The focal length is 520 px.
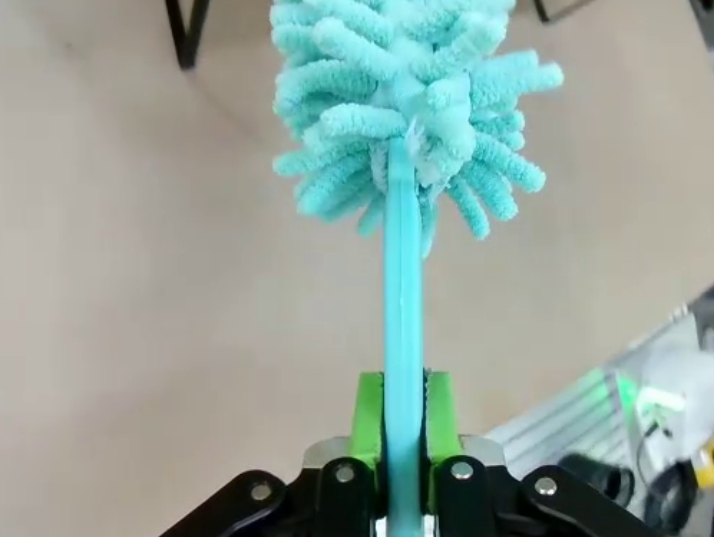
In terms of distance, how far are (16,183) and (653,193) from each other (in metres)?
0.678

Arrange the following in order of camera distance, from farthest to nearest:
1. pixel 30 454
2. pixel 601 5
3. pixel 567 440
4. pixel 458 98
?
pixel 567 440 → pixel 601 5 → pixel 30 454 → pixel 458 98

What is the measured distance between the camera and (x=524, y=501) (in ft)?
0.304

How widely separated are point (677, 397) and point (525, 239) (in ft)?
1.414

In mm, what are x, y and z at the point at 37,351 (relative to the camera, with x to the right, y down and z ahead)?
(-238, 62, 335)

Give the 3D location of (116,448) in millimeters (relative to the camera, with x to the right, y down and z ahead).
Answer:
(-184, 138, 353)

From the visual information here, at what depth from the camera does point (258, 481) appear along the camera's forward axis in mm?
104

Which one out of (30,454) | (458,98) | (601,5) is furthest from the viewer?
(601,5)

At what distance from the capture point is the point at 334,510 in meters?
0.094

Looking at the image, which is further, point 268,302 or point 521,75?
point 268,302

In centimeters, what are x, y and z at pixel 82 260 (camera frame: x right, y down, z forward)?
(-20.4, -0.5, 35.0)

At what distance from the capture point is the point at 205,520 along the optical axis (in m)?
0.094

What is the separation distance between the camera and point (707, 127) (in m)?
0.643

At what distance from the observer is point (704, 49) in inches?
25.97

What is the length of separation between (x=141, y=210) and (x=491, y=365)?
1.107 ft

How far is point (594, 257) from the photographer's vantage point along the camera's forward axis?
0.533 metres

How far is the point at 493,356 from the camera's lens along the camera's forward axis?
1.569 ft

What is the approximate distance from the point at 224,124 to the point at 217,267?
114 mm

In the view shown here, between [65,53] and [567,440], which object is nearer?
[65,53]

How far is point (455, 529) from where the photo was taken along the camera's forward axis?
86mm

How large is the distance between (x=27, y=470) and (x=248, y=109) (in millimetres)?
337

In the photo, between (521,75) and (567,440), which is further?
(567,440)
